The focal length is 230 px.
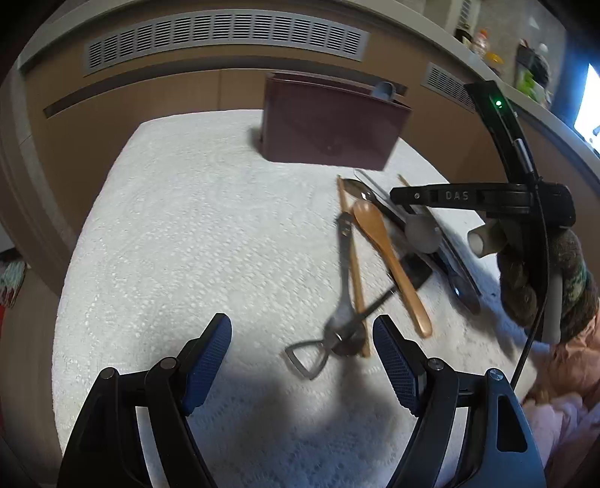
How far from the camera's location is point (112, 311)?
0.394ft

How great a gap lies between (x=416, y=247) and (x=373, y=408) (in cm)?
15.1

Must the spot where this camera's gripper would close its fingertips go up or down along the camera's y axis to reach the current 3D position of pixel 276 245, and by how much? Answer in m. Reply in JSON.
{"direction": "up", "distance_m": 0.041}

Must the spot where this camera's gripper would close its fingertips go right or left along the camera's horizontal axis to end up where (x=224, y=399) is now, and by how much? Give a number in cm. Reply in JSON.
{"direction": "left", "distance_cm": 4.3}

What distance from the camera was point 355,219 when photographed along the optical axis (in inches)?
8.62

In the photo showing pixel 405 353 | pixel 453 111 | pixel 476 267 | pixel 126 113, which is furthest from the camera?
pixel 453 111

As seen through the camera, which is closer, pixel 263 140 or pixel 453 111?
pixel 263 140

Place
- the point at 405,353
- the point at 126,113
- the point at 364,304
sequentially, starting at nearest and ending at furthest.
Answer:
the point at 405,353 < the point at 364,304 < the point at 126,113

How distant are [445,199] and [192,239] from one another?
19.6cm

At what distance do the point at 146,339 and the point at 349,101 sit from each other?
0.29 meters

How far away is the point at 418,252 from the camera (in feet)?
0.69

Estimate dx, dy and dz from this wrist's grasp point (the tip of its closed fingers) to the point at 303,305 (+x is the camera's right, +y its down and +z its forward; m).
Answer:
(0.002, 0.001, 0.025)

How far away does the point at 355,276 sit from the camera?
0.582 ft

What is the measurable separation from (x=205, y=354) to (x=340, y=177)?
24.7 cm

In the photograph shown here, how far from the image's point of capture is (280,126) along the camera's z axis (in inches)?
9.08

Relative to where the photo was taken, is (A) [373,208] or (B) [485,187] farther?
(A) [373,208]

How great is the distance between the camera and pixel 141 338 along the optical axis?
0.12 meters

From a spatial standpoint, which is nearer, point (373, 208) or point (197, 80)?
point (373, 208)

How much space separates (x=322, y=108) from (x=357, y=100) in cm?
4.3

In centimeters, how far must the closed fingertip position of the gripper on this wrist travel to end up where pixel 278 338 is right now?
2.4

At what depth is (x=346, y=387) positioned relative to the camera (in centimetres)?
12.3

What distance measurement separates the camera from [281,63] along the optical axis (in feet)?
1.13

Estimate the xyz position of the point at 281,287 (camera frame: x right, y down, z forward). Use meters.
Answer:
(-0.014, 0.024, 0.161)

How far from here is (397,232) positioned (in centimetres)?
22.3

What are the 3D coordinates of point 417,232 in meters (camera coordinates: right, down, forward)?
(0.108, -0.020, 0.194)

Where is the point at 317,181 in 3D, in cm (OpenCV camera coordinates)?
(1.9, -8.3, 25.5)

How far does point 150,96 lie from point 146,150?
0.605ft
